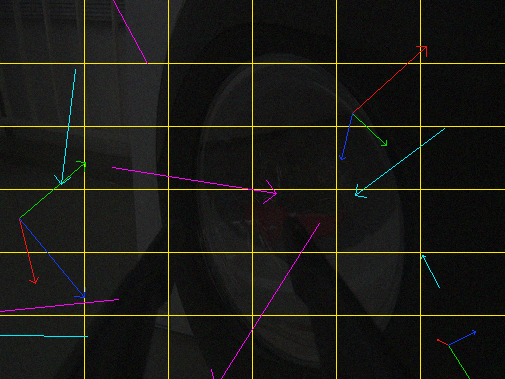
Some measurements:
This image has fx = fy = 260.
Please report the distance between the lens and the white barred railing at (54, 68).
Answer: 100 cm
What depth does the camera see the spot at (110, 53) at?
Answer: 98 cm
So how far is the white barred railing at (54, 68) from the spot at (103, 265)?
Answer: 89 cm
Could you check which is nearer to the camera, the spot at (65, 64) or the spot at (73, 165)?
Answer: the spot at (65, 64)
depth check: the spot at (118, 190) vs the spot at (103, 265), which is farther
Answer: the spot at (118, 190)
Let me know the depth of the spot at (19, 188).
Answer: 113 cm
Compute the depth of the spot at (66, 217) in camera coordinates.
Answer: 98 cm
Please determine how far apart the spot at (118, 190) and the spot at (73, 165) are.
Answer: 25 cm
